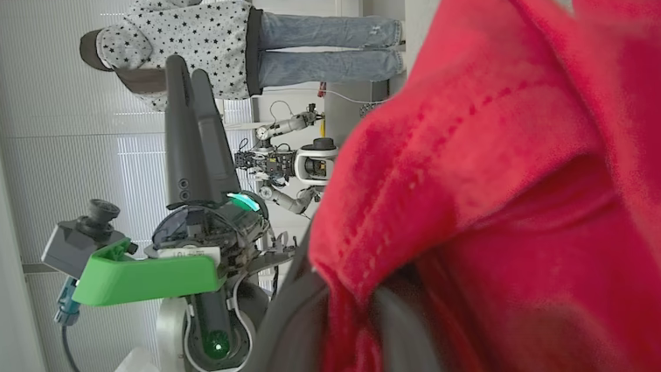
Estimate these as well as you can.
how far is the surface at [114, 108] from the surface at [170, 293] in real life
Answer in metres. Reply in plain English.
Straight line: 2.87 meters.

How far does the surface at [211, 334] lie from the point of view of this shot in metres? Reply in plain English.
I'd estimate 0.25 meters.

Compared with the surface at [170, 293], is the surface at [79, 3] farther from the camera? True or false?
True.

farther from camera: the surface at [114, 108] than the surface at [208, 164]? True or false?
True.

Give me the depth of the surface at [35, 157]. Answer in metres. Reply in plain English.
Estimated at 2.79 meters.

